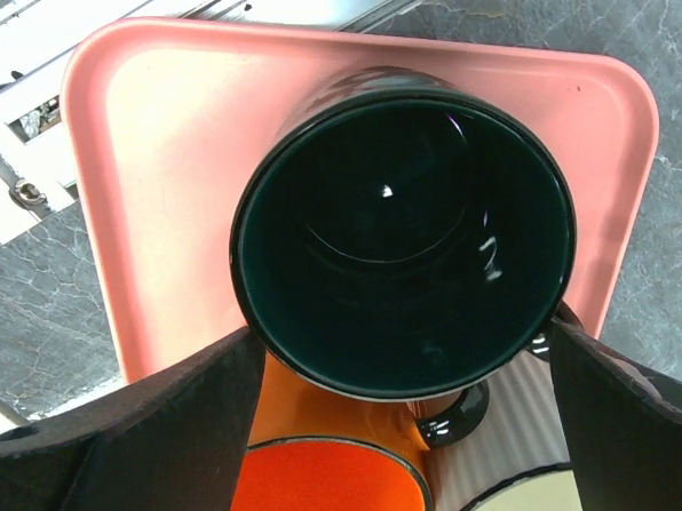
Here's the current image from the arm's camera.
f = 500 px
Q1. What's the distance between the dark green mug at pixel (404, 240) and the pink tray at pixel (185, 90) (centimeters)? Digits only.
A1. 9.6

Q2. Camera-to-pink tray range (centimeters)? Digits only.
A2. 17.5

Q3. What width must the gripper clear to close on the dark green mug (centimeters)? Digits only.
A3. 8.5

Q4. How far is the dark green mug from where the picture was taken (centimeters)? Digits only.
A4. 19.8

